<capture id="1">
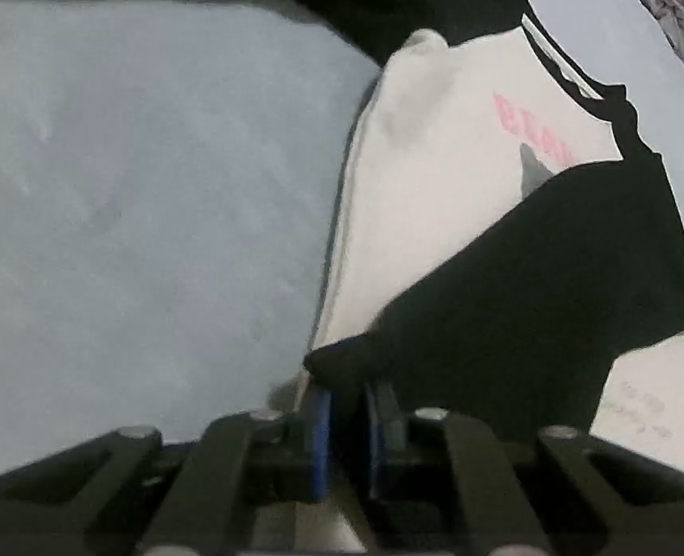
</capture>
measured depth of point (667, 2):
36.2 inches
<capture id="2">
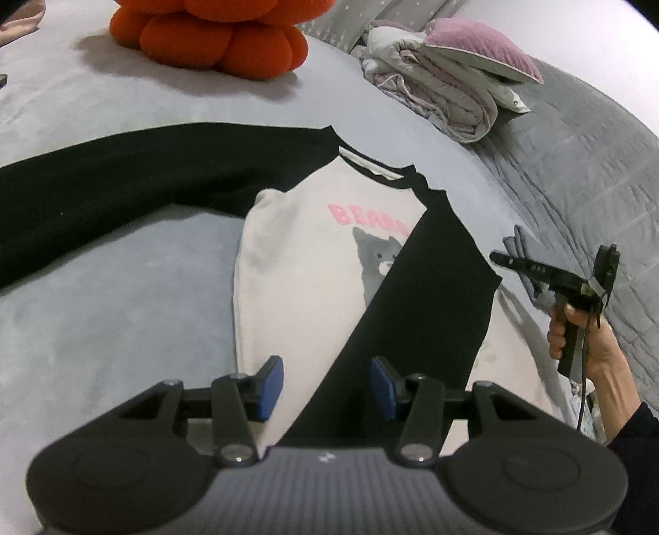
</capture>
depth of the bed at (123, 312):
5.3 inches
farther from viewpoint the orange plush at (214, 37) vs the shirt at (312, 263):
the orange plush
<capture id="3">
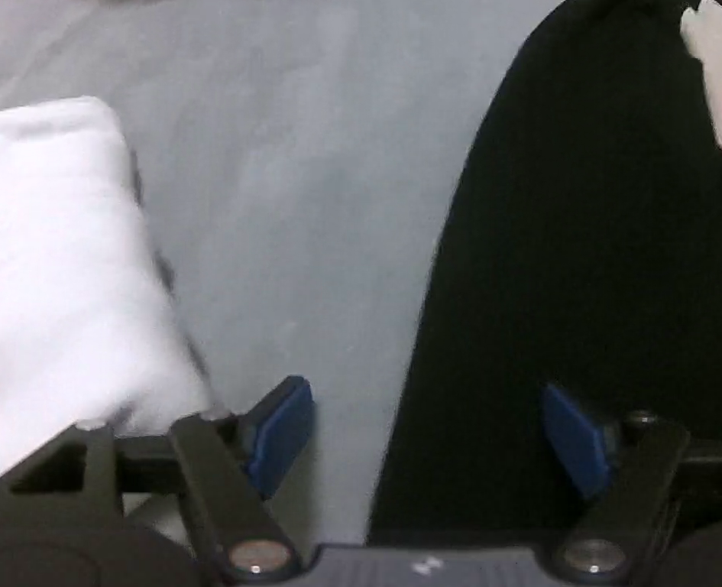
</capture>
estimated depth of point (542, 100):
8.1 inches
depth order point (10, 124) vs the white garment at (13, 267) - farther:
point (10, 124)
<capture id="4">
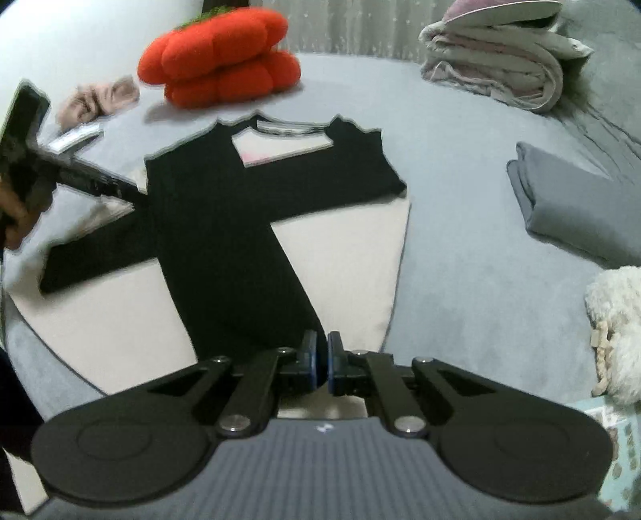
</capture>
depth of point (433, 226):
10.8 inches
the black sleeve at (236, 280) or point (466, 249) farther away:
point (466, 249)
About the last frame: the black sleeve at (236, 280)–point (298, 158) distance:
8.3 inches
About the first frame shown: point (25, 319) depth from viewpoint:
4.9 inches
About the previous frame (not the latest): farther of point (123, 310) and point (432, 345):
point (432, 345)
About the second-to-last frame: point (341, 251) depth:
7.6 inches
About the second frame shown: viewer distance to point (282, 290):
7.8 inches
